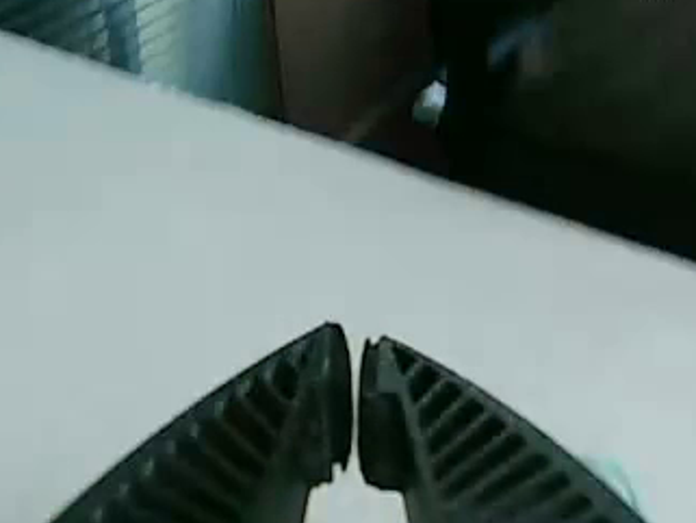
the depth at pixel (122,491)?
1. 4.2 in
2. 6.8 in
1. 4.2 in

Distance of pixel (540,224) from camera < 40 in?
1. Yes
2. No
1. Yes

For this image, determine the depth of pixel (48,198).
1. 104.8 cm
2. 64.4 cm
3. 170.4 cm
2. 64.4 cm

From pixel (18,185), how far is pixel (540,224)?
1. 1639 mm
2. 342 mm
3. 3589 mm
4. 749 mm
2. 342 mm

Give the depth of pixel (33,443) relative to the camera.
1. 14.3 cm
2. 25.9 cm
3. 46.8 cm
3. 46.8 cm

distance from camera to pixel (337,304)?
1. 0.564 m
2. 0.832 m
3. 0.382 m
1. 0.564 m

